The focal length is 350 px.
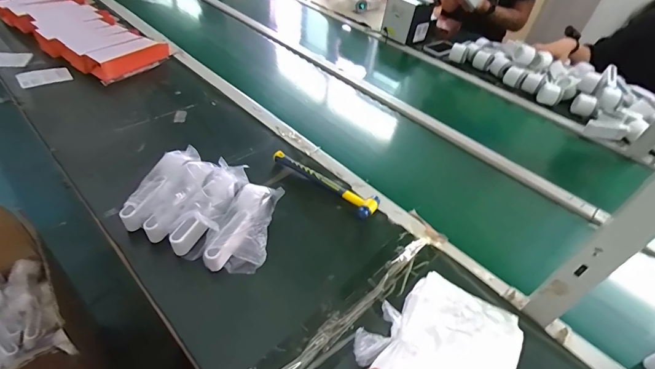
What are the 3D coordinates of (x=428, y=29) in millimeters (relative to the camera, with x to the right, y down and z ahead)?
(393, -600, 1354)

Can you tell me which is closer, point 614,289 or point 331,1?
point 614,289

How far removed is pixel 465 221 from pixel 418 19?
0.73 m

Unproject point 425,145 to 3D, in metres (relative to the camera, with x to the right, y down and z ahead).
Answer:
(0.300, -0.119, 1.065)

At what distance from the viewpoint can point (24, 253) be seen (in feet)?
2.83

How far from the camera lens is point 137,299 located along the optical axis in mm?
1326

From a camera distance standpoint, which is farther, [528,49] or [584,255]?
[528,49]

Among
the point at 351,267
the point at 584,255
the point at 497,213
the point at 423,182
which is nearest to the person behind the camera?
the point at 584,255

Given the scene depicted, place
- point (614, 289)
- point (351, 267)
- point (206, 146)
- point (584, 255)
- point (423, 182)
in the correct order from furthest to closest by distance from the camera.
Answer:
point (423, 182) → point (206, 146) → point (614, 289) → point (351, 267) → point (584, 255)

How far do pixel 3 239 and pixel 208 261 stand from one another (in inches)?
25.87

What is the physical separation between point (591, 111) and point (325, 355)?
3.421ft

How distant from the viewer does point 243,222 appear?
0.57 m

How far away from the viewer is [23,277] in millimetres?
824

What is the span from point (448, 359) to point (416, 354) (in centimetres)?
3.9

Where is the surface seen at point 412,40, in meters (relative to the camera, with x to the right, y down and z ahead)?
(0.317, -0.535, 1.300)

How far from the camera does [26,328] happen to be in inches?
29.85

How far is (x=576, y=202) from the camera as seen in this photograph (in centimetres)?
77.1

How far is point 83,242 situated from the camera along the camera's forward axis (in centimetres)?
143.3

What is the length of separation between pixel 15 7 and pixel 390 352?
1.45 metres

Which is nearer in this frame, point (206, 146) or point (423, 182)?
point (206, 146)

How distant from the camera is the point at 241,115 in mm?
854

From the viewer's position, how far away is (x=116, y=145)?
31.62 inches

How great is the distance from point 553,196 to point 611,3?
5.873 feet
